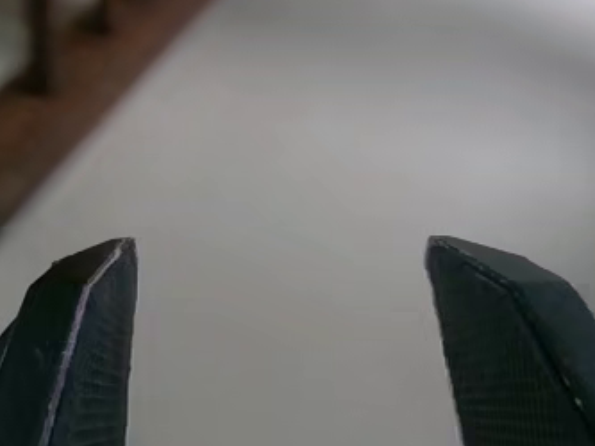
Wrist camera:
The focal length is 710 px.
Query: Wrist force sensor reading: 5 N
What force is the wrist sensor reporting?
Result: 5 N
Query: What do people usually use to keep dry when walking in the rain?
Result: An umbrella or a raincoat
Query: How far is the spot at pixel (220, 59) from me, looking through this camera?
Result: 25.6 cm.
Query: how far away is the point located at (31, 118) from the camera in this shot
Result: 18.8 cm.
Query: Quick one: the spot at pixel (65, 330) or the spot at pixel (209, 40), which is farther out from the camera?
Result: The spot at pixel (209, 40).
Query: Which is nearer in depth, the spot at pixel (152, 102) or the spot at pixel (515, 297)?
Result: The spot at pixel (515, 297).
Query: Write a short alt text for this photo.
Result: Open gripper over a bare pale surface
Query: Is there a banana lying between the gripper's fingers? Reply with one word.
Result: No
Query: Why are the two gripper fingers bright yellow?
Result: They aren't yellow; they're dark, nearly black.
